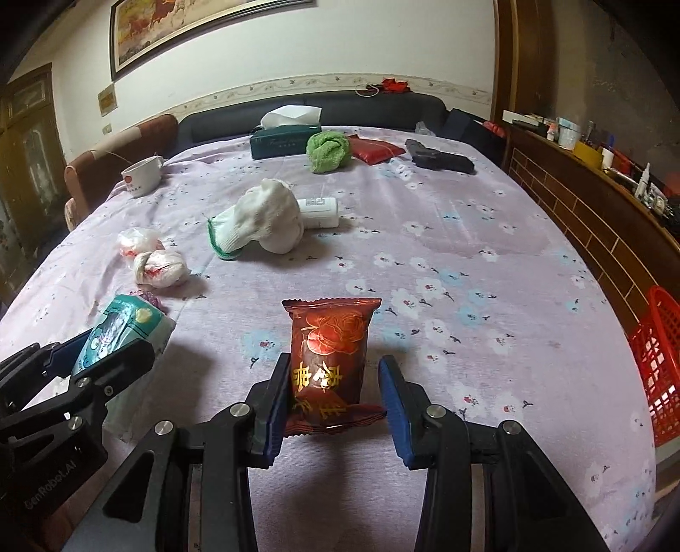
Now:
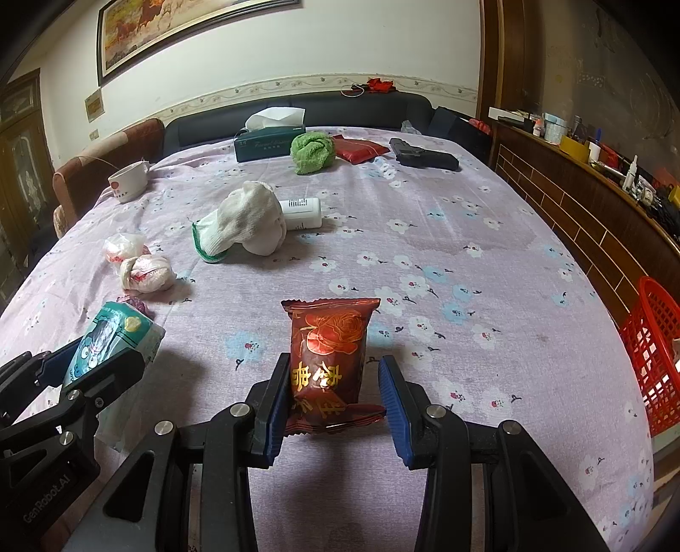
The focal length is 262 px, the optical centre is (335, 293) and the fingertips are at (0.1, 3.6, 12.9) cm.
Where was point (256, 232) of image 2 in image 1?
[274, 230]
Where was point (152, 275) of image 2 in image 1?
[167, 271]
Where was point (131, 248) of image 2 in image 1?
[144, 242]
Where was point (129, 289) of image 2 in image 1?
[143, 283]
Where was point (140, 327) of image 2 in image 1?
[151, 318]
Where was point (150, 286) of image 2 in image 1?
[164, 281]
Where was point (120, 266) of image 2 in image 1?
[133, 260]
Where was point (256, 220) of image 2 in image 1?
[274, 218]
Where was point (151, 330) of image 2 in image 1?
[162, 322]
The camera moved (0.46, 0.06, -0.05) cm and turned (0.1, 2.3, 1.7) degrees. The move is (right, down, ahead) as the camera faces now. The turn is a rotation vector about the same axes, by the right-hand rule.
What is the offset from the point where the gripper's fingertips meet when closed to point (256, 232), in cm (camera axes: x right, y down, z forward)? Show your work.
In image 1: (274, 230)
Lens distortion: small
Corrected for the turn = (274, 230) rotated by (-0.1, -2.3, -1.7) degrees = (261, 232)
Parallax in x = 261 − 256 = 5 px, too small to triangulate
Depth ≈ 19.1 cm
Right of the camera ≈ -6.1 cm
Down from the camera ≈ -4.7 cm
Offset = (right, down, depth) − fingertips = (-6.1, -4.7, 19.1) − (0.1, 3.6, 12.9) = (-6.2, -8.3, 6.2) cm
Would closing now pinch that exact spot? no
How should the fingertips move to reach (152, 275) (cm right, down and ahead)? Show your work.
In image 1: (167, 271)
Lens distortion: too large to triangulate
Depth ≈ 17.3 cm
Right of the camera ≈ -14.7 cm
Down from the camera ≈ -1.4 cm
Offset = (right, down, depth) − fingertips = (-14.7, -1.4, 17.3) − (0.1, 3.6, 12.9) = (-14.8, -5.0, 4.4) cm
Would closing now pinch that exact spot? no
